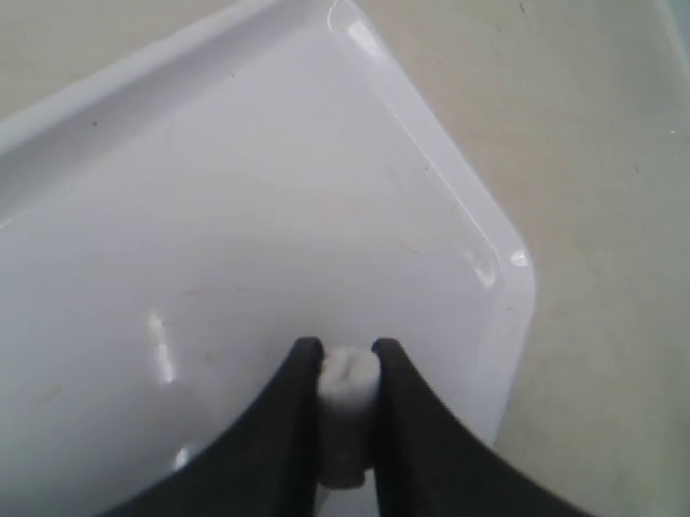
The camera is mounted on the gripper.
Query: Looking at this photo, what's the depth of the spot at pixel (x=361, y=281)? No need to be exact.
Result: 0.21 m
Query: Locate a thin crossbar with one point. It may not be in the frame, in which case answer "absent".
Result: absent
